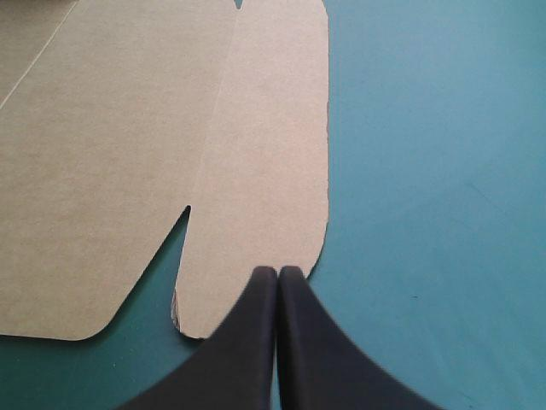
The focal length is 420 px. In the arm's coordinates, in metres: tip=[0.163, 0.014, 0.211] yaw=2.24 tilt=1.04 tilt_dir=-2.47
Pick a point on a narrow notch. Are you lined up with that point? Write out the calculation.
Narrow notch: at (183, 215)
Spot straight below the gripper: (269, 403)
Offset right in the image ≈ -0.063 m
Offset up in the image ≈ 0.117 m
Image right, in the arm's axes = (cos(yaw), sin(yaw)) = (cos(2.24), sin(2.24)) = (-0.620, 0.784)
Image up, in the arm's axes = (-sin(yaw), cos(yaw)) = (-0.784, -0.620)
Move = offset right × image right + offset up × image up = -0.063 × (-0.620, 0.784) + 0.117 × (-0.784, -0.620) = (-0.053, -0.122) m
Goal = tip + move = (0.163, 0.014) + (-0.053, -0.122) = (0.110, -0.108) m
Distance to move = √((-0.053)² + (-0.122)²) = 0.133 m
Lined up (within 0.02 m)? 0.133 ≥ 0.02, so no
